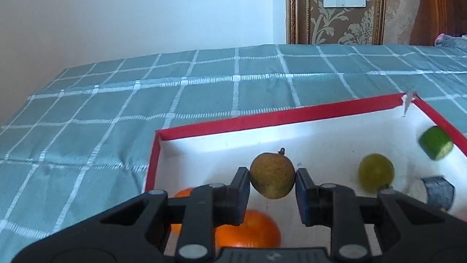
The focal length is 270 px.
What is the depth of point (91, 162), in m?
0.266
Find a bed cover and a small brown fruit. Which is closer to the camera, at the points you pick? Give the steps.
Bed cover: pixel (70, 156), depth ≈ 27.0 cm
Small brown fruit: pixel (271, 170), depth ≈ 14.1 cm
Compare the depths: 14.1 < 27.0
Closer to the camera: small brown fruit
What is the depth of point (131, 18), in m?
0.697
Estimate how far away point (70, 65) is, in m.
0.672
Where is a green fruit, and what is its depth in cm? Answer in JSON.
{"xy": [375, 170], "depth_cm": 22.4}
